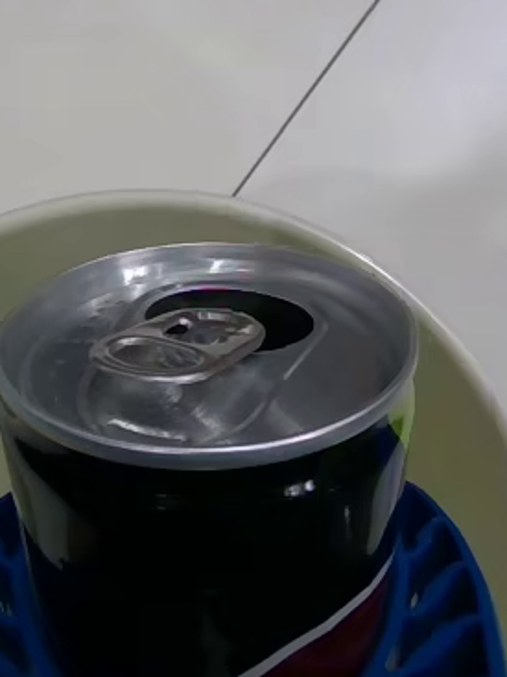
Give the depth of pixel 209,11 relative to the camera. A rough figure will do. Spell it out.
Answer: Twenty inches
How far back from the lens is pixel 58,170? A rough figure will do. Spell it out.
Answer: Eighteen inches
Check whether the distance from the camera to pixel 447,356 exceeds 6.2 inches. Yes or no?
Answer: Yes
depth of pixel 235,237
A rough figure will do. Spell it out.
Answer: Eight inches
